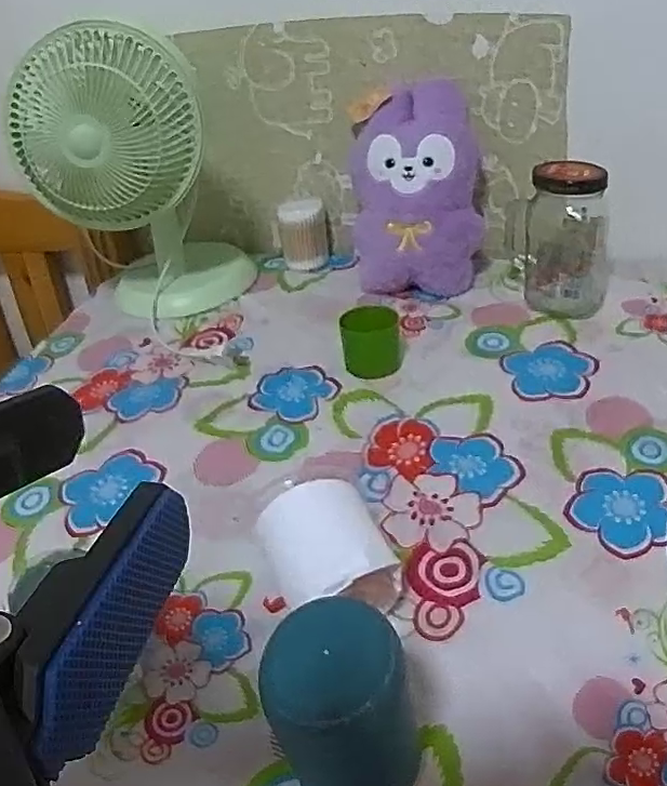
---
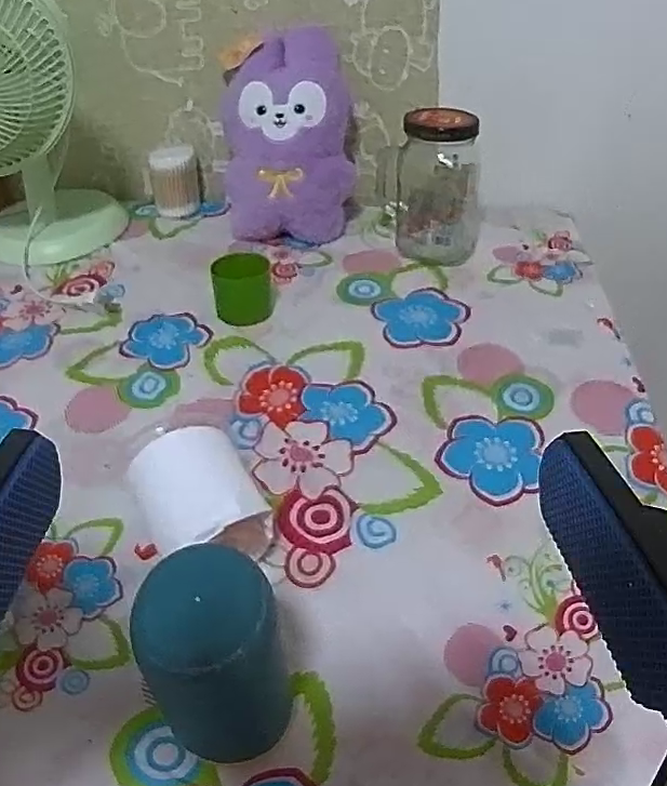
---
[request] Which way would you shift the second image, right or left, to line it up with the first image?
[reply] right
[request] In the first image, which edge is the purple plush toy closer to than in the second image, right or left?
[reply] right
